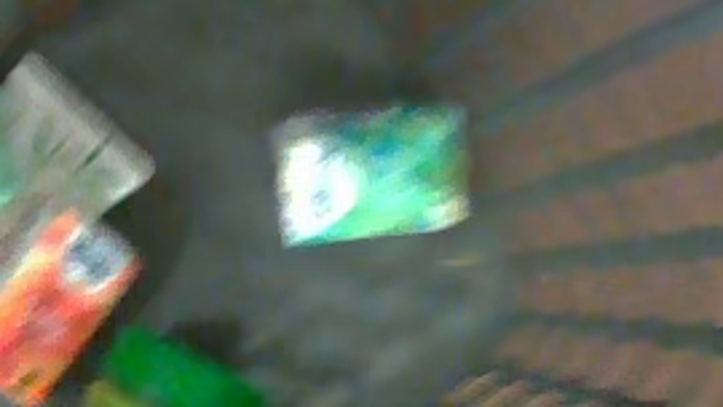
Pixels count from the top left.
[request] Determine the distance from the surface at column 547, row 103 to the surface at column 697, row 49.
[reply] about 7.5 cm
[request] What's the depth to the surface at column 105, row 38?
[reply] about 38.1 cm
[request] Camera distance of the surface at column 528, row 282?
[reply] about 40.0 cm
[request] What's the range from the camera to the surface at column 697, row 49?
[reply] about 26.9 cm
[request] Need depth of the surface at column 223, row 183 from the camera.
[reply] about 39.2 cm
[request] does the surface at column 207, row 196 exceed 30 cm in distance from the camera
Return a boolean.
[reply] true
